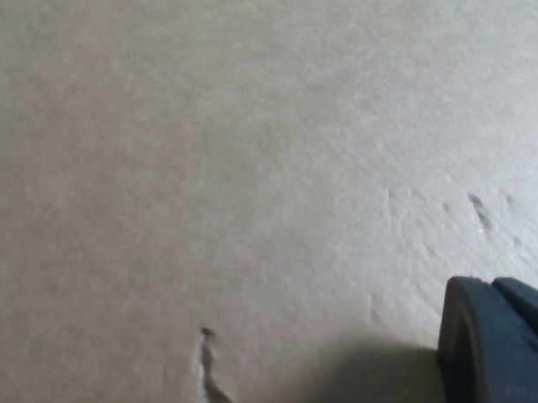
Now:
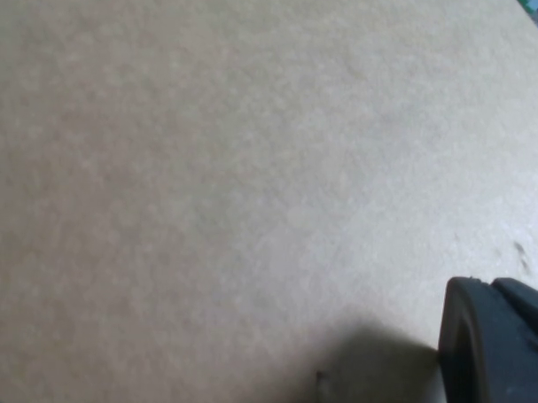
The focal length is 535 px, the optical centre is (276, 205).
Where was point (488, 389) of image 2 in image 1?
on the gripper
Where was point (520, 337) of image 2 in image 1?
on the gripper
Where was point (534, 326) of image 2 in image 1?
on the gripper
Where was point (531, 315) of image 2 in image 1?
on the gripper
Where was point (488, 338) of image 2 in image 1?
on the gripper
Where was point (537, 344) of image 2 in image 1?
on the gripper
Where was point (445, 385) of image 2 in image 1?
on the gripper
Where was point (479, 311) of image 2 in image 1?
on the gripper
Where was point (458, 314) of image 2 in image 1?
on the gripper
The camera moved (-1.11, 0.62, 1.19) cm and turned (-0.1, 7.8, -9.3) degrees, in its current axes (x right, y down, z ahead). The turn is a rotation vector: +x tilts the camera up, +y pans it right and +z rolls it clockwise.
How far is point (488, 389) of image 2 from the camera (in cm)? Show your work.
In image 1: it moves with the camera, so can't triangulate
Depth: about 7.5 cm
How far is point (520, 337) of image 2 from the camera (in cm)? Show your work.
In image 1: it moves with the camera, so can't triangulate
Depth: about 9.0 cm
